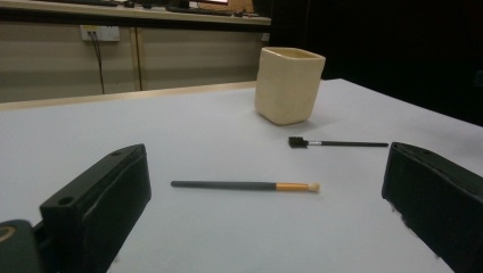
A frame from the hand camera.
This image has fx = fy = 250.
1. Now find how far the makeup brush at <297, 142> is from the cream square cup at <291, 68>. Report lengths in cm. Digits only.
10.7
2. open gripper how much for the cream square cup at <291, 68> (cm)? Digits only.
9.7
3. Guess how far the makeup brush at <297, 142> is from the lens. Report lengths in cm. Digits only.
35.7
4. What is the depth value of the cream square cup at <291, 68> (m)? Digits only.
0.356
